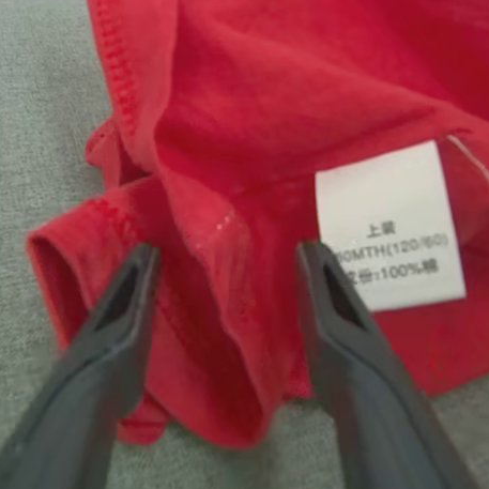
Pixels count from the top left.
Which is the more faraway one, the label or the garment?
garment
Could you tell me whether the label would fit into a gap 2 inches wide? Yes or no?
Yes
